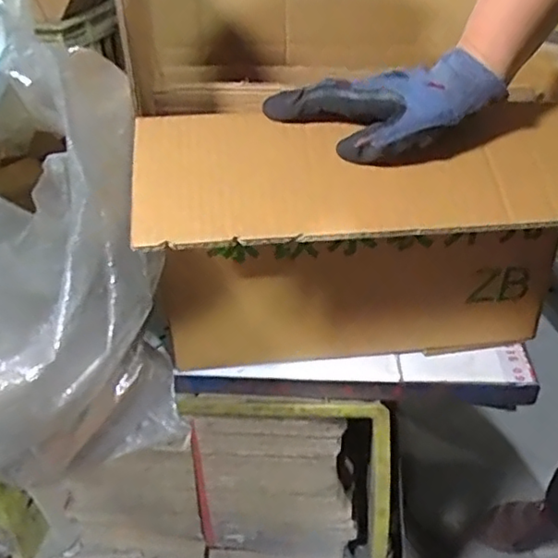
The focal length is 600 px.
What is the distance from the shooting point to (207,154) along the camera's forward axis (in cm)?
47.7

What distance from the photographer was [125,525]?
83.0cm

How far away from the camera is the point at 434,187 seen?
1.502 feet

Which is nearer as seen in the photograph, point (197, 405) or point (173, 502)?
point (197, 405)

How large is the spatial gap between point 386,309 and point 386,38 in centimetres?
36.8

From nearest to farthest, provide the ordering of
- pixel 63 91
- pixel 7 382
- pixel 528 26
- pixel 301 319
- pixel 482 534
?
pixel 7 382
pixel 528 26
pixel 63 91
pixel 301 319
pixel 482 534

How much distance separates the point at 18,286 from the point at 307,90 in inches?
9.99

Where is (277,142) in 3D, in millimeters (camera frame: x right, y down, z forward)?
(-1, -110, 486)

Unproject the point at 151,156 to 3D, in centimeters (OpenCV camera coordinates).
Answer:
(-9.7, -9.3, 46.5)

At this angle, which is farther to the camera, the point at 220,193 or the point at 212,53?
the point at 212,53

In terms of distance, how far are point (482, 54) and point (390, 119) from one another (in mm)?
79

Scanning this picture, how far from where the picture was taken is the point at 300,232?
0.434 metres

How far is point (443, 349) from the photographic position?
0.667 meters

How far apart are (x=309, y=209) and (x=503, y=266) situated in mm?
269

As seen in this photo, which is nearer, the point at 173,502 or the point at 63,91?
the point at 63,91

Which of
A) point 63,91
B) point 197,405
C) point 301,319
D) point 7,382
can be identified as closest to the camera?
point 7,382

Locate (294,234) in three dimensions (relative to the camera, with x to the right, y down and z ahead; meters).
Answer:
(0.011, -0.032, 0.434)

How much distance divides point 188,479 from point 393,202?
50.6 centimetres

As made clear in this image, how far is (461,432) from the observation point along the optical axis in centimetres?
132.2

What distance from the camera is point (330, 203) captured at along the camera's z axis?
1.462 feet

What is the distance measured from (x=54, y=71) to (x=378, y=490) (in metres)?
0.558

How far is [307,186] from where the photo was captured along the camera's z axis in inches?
17.90

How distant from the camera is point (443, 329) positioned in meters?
0.648
